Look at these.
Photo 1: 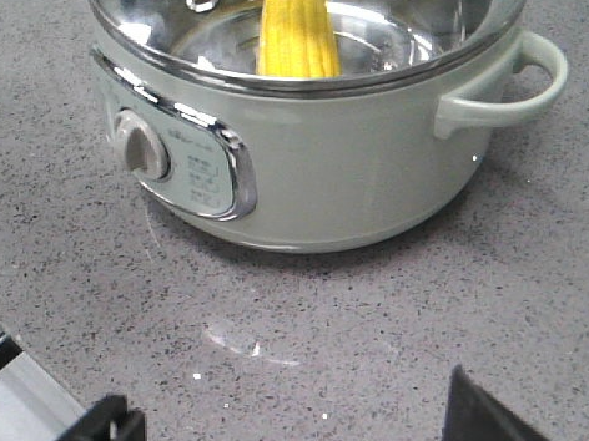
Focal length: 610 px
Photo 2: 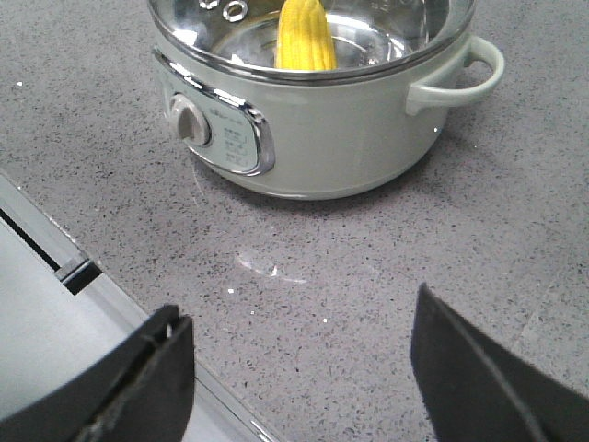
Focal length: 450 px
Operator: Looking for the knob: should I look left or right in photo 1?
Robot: Left
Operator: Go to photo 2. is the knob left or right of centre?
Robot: Left
